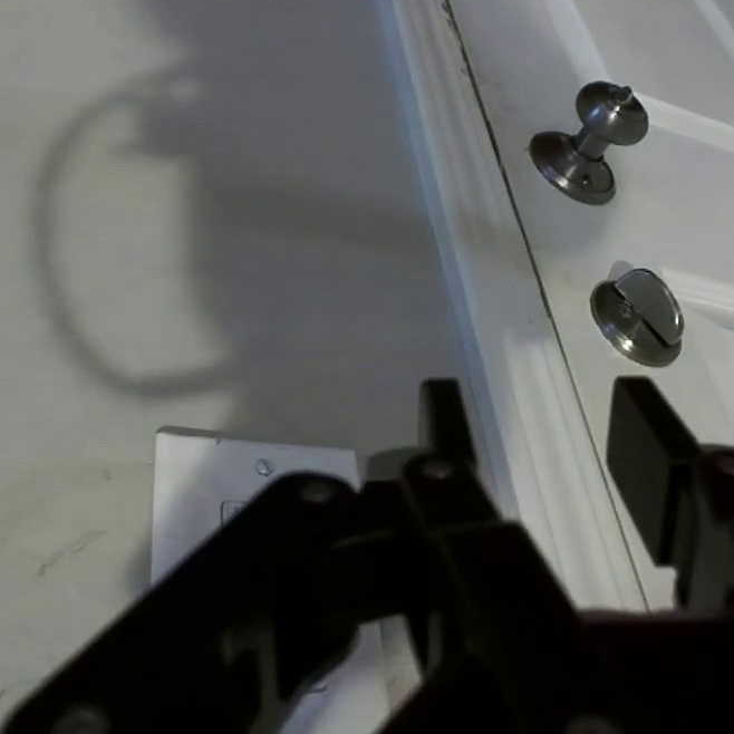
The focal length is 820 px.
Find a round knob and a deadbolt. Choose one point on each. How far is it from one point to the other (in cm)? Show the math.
Round knob: at (612, 115), depth ≈ 52.3 cm
Deadbolt: at (638, 316), depth ≈ 48.0 cm
Difference in the image plane ≈ 13.1 cm
Depth difference = 52.3 − 48.0 = 4.3 cm
Distance = √(difference in the image plane² + depth difference²) = √(13.1² + 4.3²) = 13.8 cm
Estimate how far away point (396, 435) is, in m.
0.348
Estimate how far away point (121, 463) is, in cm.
29.0
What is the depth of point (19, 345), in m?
0.300
